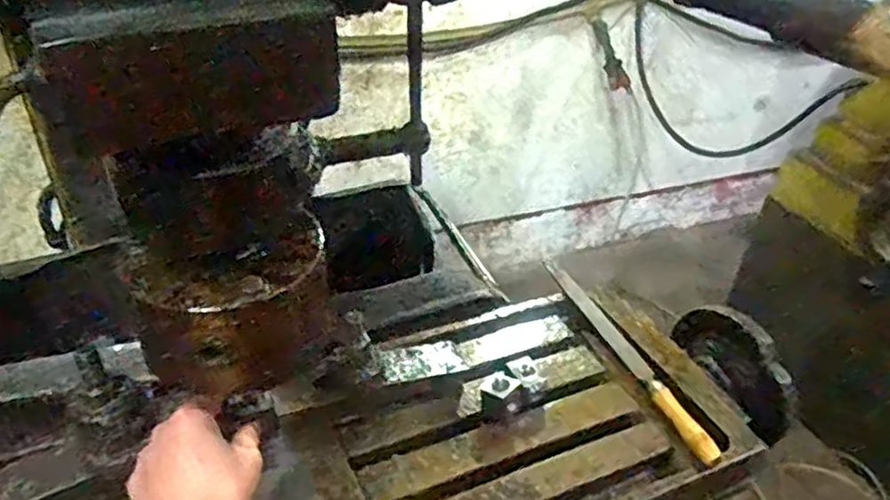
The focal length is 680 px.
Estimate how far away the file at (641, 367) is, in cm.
65.5
